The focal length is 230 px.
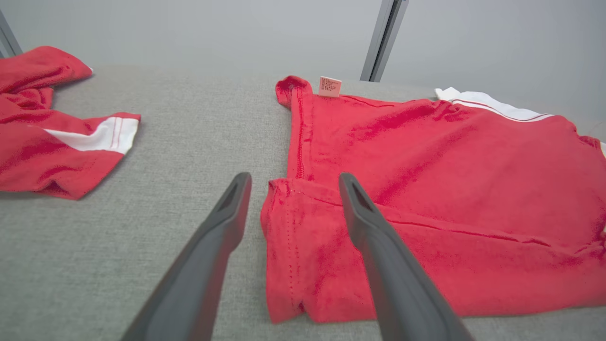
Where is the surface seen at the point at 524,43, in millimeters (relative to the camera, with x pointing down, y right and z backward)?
(-344, 625, -619)

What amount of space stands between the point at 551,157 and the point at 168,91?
462 mm

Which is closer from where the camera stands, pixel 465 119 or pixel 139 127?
pixel 139 127

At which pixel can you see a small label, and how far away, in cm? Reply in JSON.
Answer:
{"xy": [330, 86], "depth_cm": 28.3}

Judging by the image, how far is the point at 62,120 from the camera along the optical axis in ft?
0.66

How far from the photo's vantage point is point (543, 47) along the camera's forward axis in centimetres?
62.3

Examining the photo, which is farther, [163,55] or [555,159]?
[163,55]

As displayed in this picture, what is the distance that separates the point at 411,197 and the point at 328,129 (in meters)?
0.10

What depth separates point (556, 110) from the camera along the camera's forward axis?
406 mm

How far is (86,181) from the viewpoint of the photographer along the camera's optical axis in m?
0.16

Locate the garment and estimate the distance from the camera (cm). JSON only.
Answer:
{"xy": [426, 166], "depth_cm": 21.0}

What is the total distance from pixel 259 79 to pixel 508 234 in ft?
1.09

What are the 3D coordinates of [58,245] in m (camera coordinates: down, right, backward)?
(0.050, -0.151, -0.136)

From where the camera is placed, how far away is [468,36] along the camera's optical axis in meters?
0.61

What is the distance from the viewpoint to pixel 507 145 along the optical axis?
0.26 metres

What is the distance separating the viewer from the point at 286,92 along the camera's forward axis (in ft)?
0.93

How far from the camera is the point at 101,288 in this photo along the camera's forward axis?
0.406ft

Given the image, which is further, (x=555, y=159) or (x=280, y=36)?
(x=280, y=36)

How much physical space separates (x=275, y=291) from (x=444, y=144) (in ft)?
0.69
